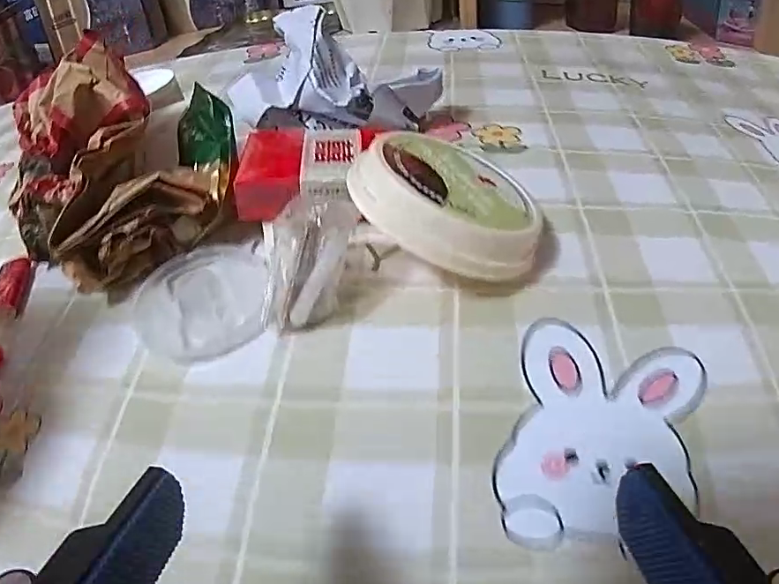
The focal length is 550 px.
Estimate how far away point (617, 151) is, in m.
0.311
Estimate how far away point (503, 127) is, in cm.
33.8
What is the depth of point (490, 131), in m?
0.333
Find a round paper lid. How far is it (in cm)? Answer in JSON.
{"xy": [447, 204], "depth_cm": 20.5}
